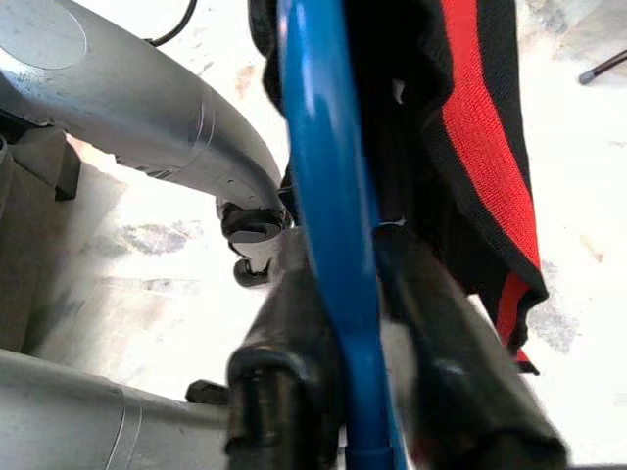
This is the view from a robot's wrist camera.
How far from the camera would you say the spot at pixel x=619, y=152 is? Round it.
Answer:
Roughly 0.79m from the viewpoint.
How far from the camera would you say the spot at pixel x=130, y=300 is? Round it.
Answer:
Roughly 0.82m from the viewpoint.
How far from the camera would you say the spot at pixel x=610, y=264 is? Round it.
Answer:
Roughly 0.70m from the viewpoint.
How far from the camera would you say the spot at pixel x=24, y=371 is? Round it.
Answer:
Roughly 0.23m from the viewpoint.
